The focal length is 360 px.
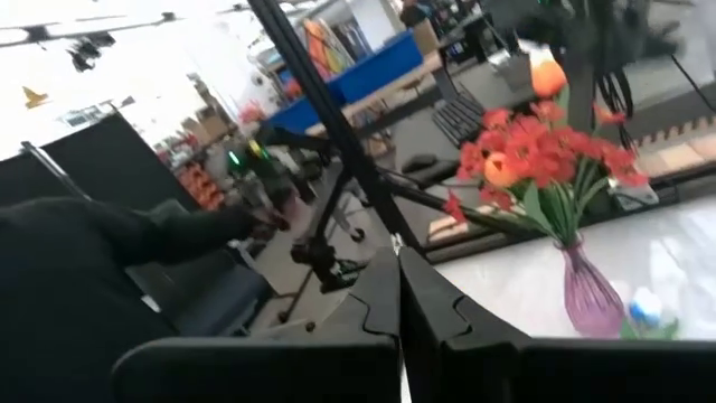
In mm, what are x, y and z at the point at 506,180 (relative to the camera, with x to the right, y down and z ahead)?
(155, -24, 389)

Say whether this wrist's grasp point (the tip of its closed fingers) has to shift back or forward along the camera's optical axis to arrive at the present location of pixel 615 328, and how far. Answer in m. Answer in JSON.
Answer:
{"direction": "forward", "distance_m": 0.356}

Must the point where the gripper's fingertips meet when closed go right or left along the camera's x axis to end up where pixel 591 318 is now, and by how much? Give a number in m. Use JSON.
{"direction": "right", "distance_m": 0.299}

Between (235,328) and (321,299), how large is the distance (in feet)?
2.200

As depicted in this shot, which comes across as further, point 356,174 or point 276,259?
point 276,259

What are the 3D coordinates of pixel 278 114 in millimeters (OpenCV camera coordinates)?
(-579, -607, 2484)

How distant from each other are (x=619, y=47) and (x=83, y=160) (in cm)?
258.0

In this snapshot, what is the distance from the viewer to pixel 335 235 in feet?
10.676

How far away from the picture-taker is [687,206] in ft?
1.907

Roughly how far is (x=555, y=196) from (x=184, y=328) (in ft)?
6.773

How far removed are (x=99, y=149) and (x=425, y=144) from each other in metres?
2.073

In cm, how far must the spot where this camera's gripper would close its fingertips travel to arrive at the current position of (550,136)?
32.1

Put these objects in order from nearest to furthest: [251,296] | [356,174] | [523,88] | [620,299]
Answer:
1. [620,299]
2. [356,174]
3. [523,88]
4. [251,296]

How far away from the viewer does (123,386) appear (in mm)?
35

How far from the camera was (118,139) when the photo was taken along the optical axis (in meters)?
2.305

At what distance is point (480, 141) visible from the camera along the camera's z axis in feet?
1.304

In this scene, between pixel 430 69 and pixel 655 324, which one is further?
pixel 430 69

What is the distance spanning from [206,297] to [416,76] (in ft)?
6.005

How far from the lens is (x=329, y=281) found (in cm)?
91.2

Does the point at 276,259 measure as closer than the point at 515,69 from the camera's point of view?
No

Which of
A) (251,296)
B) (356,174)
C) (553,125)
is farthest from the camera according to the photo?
(251,296)

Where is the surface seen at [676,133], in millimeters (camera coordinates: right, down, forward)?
(1755, -387, 1999)

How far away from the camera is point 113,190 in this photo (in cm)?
218.9

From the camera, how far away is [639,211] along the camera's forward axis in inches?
24.46

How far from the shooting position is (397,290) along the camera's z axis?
0.253 ft

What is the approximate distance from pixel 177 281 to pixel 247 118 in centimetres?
114.0

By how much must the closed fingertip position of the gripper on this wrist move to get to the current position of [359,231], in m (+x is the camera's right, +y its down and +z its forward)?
(-0.031, 0.213, 2.877)
